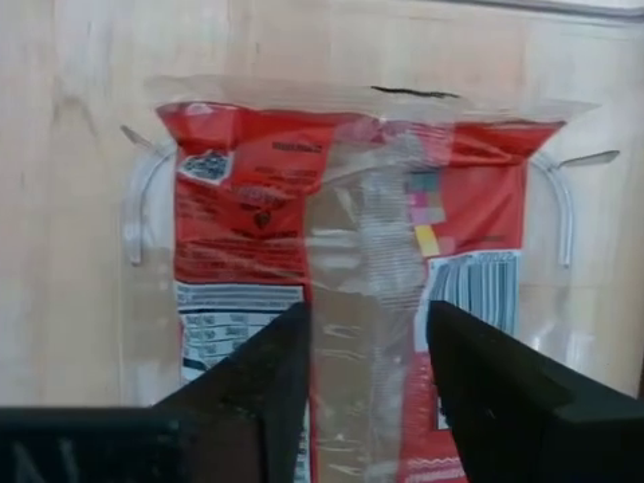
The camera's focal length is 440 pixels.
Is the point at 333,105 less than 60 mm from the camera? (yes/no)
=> No
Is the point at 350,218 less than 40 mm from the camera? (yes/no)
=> No
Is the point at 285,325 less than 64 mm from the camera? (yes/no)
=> No
